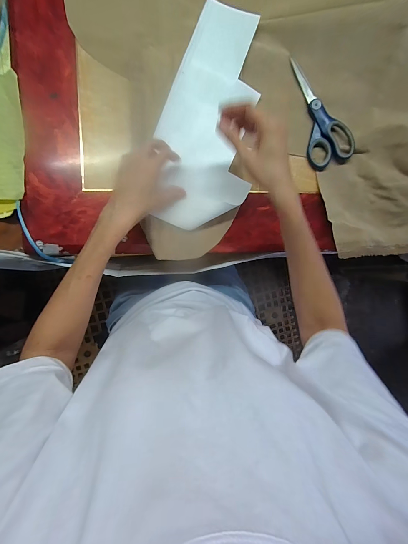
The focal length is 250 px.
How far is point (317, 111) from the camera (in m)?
0.42
